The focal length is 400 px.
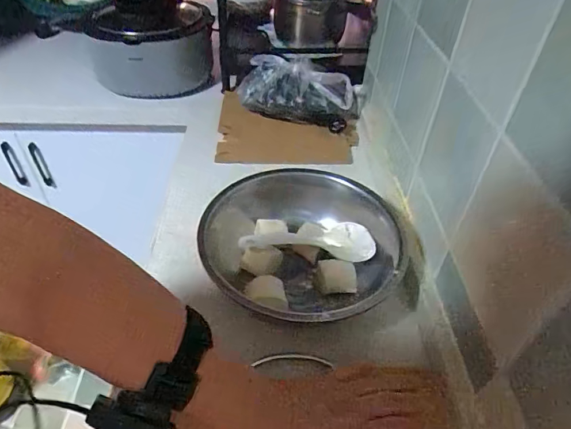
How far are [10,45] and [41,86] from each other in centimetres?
15.8

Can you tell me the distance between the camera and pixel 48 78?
1.259 metres

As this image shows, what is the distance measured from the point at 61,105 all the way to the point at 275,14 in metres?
0.758

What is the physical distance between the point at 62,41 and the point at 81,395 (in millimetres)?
1091

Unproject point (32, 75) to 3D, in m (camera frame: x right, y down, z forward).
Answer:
(-0.832, -0.458, 1.276)

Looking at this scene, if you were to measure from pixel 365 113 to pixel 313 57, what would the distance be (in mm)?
190

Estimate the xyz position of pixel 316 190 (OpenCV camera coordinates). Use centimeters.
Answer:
(4.6, -3.6, 60.8)

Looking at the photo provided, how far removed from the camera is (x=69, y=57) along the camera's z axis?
1.205 metres

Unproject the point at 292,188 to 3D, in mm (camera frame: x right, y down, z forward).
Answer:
(10, -40, 613)

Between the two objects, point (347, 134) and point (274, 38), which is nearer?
point (347, 134)

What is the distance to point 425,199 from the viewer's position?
0.580m

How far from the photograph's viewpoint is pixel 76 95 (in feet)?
4.113

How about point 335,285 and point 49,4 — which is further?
point 49,4

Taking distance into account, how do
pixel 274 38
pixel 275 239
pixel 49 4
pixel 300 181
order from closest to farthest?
pixel 275 239 < pixel 300 181 < pixel 274 38 < pixel 49 4

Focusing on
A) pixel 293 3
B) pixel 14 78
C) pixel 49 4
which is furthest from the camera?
pixel 14 78

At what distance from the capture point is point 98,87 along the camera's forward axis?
1197mm

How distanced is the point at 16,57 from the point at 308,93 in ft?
3.481

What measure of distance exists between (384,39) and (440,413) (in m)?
0.623

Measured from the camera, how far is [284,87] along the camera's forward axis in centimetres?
82.2

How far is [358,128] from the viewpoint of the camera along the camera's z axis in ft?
2.789

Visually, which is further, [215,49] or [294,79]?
[215,49]

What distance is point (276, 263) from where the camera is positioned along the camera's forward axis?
55.6cm

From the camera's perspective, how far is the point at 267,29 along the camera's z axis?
1.009m
